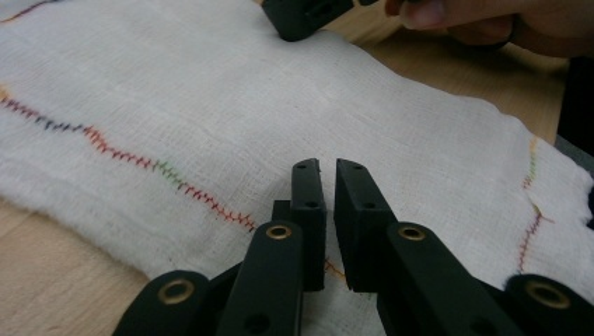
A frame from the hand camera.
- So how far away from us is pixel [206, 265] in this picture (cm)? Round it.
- 9 centimetres.
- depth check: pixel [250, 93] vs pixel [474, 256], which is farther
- Pixel [250, 93].
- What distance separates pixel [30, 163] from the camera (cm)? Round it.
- 9 centimetres.
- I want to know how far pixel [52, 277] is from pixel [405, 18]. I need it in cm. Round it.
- 18 centimetres.
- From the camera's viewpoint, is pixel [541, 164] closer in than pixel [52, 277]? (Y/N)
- N.
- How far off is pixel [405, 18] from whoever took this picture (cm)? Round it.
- 15 centimetres.
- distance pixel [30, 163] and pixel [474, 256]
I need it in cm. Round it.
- 15 centimetres.
